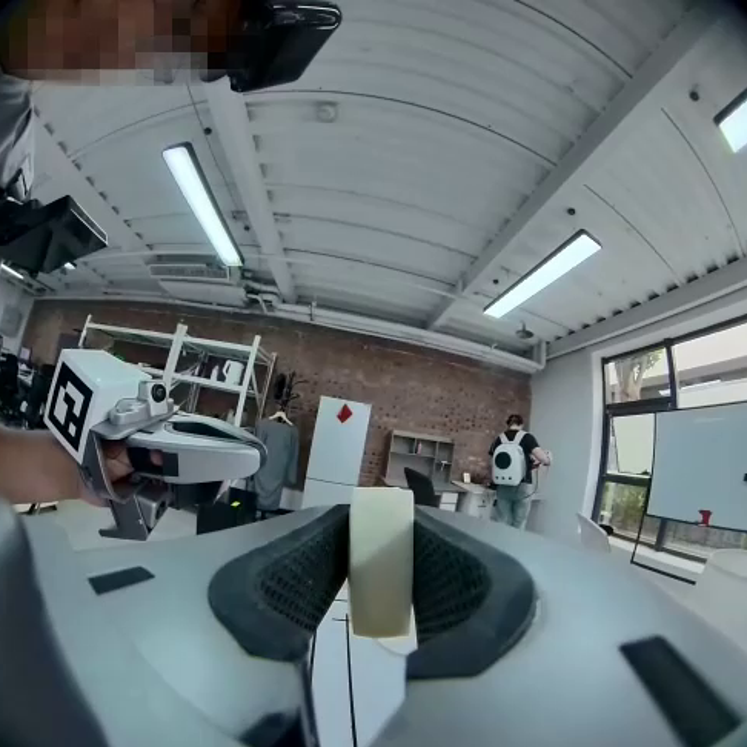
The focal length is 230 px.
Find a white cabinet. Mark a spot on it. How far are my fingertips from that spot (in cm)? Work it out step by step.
Where the fingertips would meet: at (357, 506), depth ≈ 10.7 cm
White cabinet: at (340, 446), depth ≈ 231.0 cm
Forward = object depth − fingertip depth = 231.0 − 10.7 = 220.3 cm
Right of the fingertips ≈ -31.0 cm
Down from the fingertips ≈ 44.3 cm
Straight-line distance = √(forward² + right² + down²) = √(220.3² + (-31.0)² + 44.3²) = 226.8 cm
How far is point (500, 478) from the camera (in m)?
2.178
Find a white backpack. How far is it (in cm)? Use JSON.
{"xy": [507, 457], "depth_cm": 215.2}
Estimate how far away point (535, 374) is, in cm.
332.3
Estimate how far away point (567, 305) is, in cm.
202.8
